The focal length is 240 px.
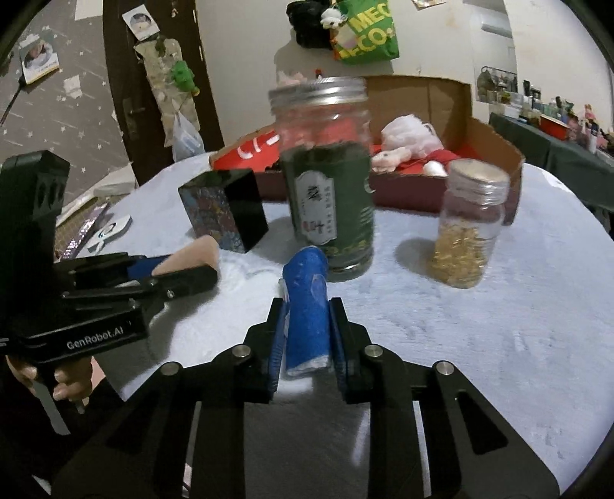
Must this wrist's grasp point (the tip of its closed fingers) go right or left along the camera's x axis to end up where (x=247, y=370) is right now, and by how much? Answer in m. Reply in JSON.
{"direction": "left", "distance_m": 0.020}

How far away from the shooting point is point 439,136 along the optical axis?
1.145ft

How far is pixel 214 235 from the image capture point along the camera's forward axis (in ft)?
0.69

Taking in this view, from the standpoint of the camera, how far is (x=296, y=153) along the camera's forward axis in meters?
0.12

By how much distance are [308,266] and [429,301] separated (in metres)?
0.08

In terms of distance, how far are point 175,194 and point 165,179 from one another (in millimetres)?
152

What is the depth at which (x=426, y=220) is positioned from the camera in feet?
0.65

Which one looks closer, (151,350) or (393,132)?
(151,350)

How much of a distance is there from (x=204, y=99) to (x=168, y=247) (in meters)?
1.63

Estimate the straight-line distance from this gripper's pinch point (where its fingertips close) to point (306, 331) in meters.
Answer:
0.03

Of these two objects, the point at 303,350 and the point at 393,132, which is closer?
the point at 303,350

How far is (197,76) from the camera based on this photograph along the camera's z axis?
1.24 m

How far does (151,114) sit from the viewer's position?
1006 millimetres

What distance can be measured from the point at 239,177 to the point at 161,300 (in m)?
0.11

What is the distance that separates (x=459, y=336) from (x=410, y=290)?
0.151 feet

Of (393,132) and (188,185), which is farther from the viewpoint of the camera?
(393,132)

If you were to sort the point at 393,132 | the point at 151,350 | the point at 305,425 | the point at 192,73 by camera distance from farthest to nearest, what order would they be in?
the point at 192,73
the point at 393,132
the point at 151,350
the point at 305,425

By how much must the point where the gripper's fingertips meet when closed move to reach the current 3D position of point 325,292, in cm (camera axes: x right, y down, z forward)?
(0.9, -1.2, -0.9)

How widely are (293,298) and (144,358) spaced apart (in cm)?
11.8

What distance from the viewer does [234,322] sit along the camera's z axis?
0.474 ft

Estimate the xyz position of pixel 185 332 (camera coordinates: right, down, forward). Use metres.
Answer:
(-0.083, 0.061, 0.141)

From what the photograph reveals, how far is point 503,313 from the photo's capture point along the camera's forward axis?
0.11 m

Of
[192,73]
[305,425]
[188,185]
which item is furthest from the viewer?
[192,73]

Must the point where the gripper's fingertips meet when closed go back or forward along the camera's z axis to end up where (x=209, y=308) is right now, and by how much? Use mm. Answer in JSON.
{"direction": "forward", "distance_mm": 28}

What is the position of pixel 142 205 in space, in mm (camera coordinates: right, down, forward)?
(-315, -77, 379)

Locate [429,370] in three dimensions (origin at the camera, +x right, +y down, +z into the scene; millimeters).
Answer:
(44, 44, 67)

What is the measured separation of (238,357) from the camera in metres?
0.07
